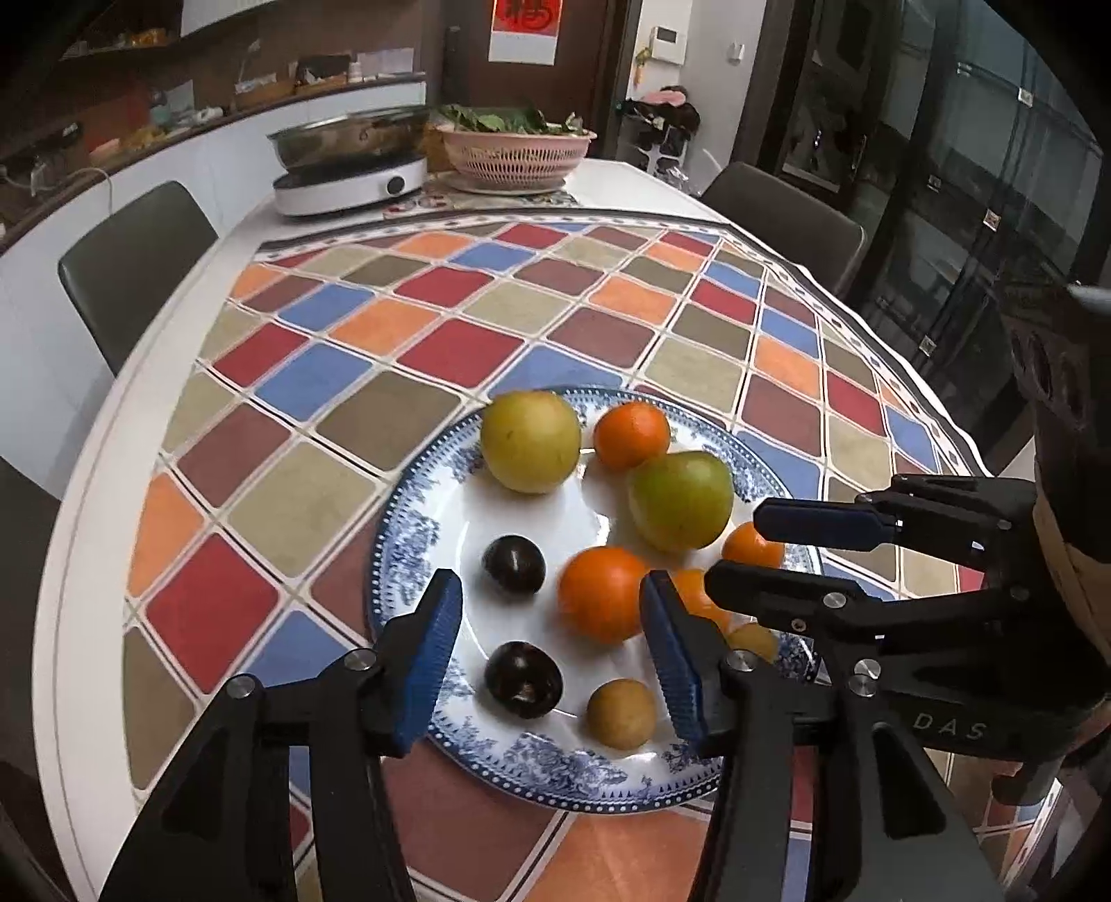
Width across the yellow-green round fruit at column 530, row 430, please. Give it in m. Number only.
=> 0.045
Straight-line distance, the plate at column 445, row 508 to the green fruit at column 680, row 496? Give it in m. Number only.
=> 0.106
